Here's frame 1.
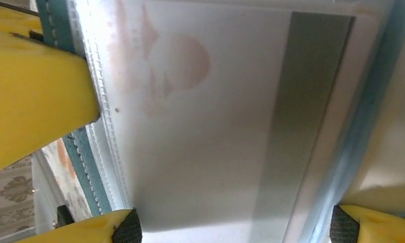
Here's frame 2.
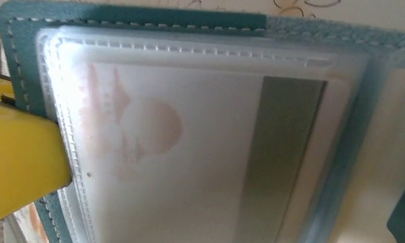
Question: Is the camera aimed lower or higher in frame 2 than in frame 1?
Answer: Higher.

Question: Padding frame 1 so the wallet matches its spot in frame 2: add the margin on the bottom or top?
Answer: Top.

